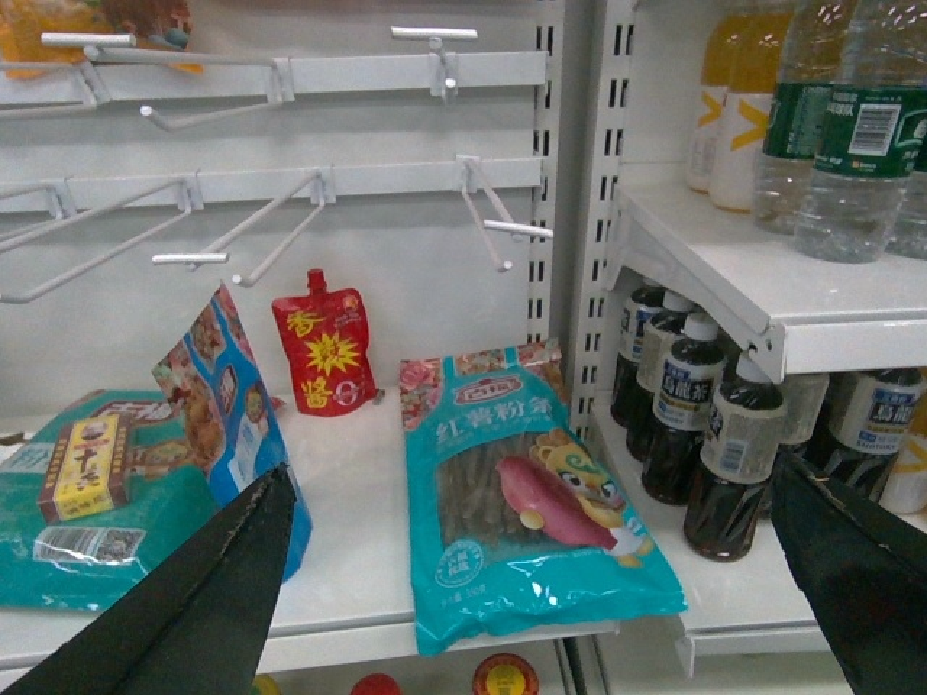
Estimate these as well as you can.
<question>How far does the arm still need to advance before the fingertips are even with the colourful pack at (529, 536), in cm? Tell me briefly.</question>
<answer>25.7 cm or so.</answer>
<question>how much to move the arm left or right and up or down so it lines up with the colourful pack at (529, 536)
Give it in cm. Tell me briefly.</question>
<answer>3.7 cm to the right and 29.0 cm down, roughly.</answer>
